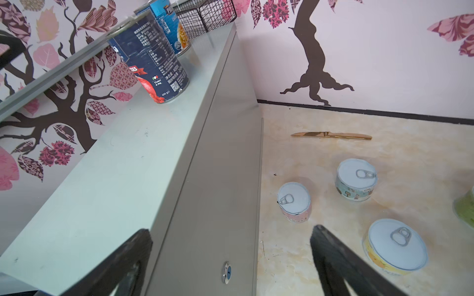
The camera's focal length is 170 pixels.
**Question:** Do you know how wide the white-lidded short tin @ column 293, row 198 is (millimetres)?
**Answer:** 72 millimetres.

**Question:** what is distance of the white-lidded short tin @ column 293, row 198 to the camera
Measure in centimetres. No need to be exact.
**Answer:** 39 centimetres.

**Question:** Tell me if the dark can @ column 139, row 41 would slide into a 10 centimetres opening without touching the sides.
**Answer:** Yep.

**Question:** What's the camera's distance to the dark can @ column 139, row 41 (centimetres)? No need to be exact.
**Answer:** 22 centimetres.

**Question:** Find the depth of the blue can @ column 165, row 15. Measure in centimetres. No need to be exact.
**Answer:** 38 centimetres.

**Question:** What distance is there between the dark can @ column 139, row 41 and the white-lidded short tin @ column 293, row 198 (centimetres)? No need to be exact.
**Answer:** 41 centimetres.

